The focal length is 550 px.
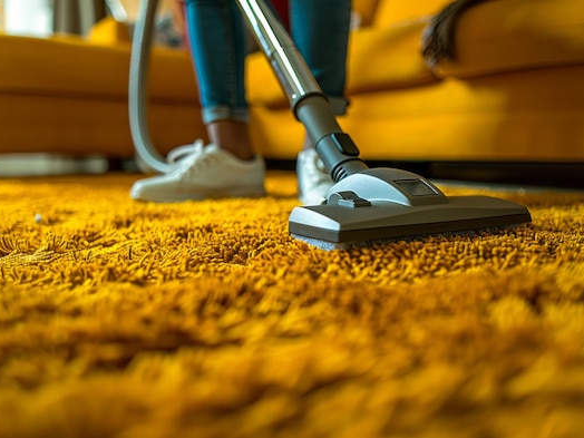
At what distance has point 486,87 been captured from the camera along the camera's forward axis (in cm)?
124

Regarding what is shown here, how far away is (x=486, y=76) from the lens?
4.03 feet

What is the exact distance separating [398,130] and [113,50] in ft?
3.34

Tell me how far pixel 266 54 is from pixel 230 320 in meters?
0.52

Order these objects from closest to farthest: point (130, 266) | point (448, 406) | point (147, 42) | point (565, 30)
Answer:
point (448, 406)
point (130, 266)
point (565, 30)
point (147, 42)

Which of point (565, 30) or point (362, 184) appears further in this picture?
point (565, 30)

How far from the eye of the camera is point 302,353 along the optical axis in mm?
300

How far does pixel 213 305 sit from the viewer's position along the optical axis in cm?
38

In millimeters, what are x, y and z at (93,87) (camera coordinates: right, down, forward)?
(-656, -434, 1835)

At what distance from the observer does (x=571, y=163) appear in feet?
4.35

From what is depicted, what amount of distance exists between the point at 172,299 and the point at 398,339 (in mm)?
162

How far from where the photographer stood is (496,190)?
1.31 m

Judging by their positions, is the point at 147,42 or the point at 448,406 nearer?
the point at 448,406

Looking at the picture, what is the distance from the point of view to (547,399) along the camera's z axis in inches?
10.2

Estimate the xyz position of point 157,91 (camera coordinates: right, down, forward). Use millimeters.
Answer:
(-475, -450, 1966)

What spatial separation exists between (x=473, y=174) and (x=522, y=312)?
1513 millimetres

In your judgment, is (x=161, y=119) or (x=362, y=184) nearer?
(x=362, y=184)

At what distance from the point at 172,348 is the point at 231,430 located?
97 millimetres

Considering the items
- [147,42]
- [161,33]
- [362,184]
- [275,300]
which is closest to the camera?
[275,300]

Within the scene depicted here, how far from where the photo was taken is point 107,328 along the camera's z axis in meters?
0.33

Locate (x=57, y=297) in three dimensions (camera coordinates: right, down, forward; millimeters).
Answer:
(-173, 58, 411)

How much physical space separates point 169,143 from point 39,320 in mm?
1737

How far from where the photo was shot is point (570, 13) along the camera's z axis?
3.30ft
